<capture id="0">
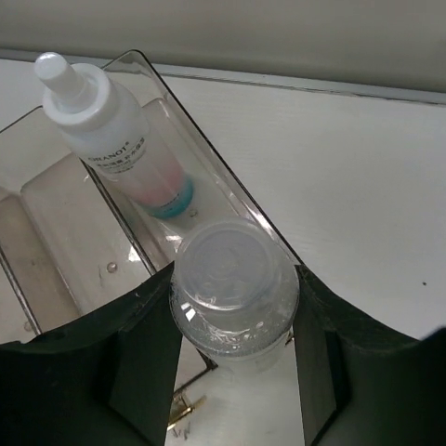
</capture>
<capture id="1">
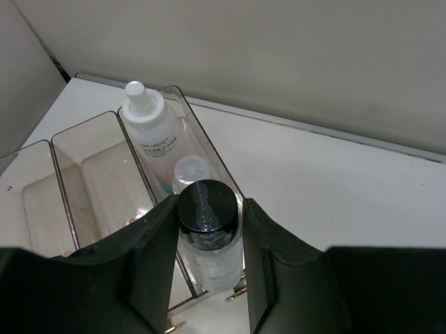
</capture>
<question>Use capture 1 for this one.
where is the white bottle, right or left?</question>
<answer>left</answer>
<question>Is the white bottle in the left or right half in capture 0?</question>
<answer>left</answer>
